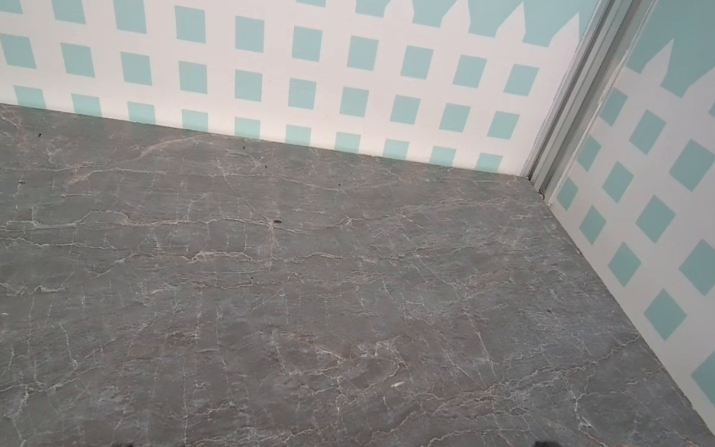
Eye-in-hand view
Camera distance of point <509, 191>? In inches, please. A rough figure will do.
Its depth is about 18 inches.
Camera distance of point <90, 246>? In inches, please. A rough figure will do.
Its depth is about 11 inches.
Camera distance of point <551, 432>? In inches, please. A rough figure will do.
Its depth is about 9 inches.
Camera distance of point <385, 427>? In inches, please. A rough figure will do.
Its depth is about 9 inches.
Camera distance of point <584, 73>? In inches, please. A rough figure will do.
Its depth is about 18 inches.
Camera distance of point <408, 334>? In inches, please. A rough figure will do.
Its depth is about 11 inches.
